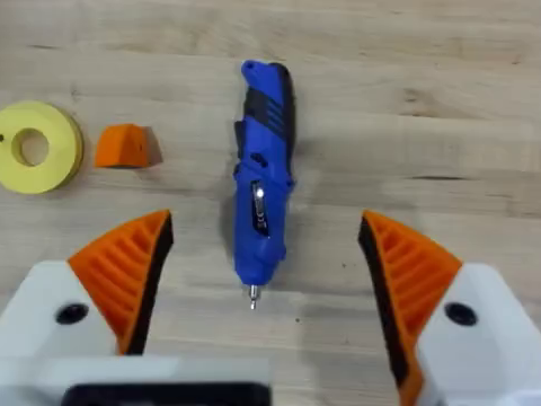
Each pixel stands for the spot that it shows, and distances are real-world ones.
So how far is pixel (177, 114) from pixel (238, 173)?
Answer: 93 millimetres
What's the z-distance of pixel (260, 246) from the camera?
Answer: 373 millimetres
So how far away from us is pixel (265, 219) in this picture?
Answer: 372 millimetres
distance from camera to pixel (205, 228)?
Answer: 415 millimetres
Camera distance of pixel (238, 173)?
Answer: 378 millimetres
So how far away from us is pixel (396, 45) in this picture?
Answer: 410 millimetres
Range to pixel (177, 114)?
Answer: 408 millimetres
